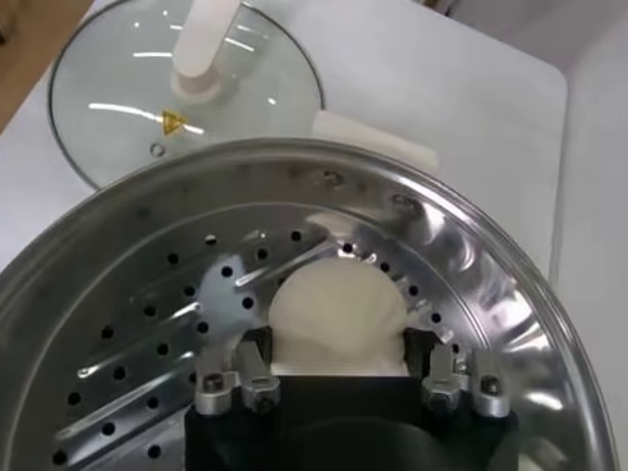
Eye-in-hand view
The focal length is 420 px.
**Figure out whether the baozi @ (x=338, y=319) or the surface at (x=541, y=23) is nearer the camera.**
The baozi @ (x=338, y=319).

